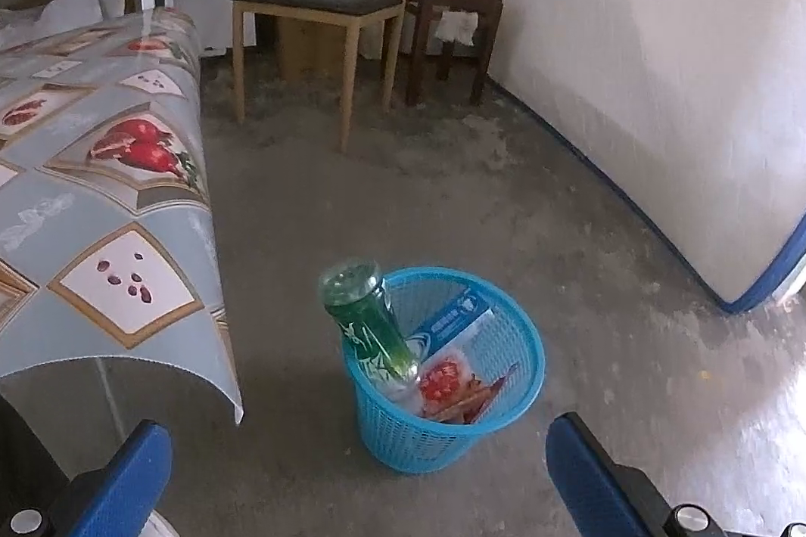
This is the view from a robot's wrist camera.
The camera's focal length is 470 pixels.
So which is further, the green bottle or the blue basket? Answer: blue basket
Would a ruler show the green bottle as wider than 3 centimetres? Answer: yes
